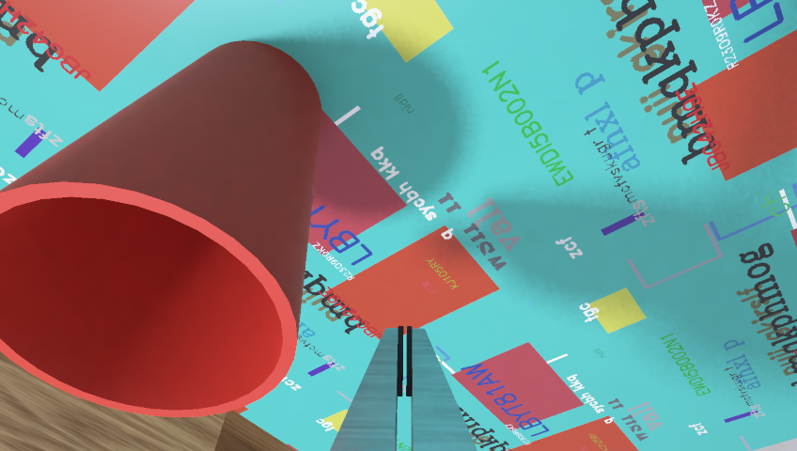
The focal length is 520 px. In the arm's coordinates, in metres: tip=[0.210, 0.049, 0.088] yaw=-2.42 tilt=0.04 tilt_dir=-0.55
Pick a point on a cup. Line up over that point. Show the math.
Cup: at (154, 274)
Going straight down, the gripper lands at: (408, 183)
Error right in the image ≈ -0.072 m
Error up in the image ≈ 0.012 m (measured in the arm's xy plane; from this camera angle, the point appears below the landing spot)
Image right, in the arm's axes = (cos(yaw), sin(yaw)) = (cos(-2.42), sin(-2.42)) = (-0.751, -0.661)
Image up, in the arm's axes = (-sin(yaw), cos(yaw)) = (0.661, -0.751)
Move = error right * image right + error up * image up = -0.072 * (-0.751, -0.661) + 0.012 * (0.661, -0.751) = (0.062, 0.039) m
Goal = tip + move = (0.210, 0.049) + (0.062, 0.039) = (0.272, 0.088) m
Distance to move = sqrt(0.062^2 + 0.039^2) = 0.073 m
Lined up before the move (within 0.02 m)? 0.073 >= 0.02, so no
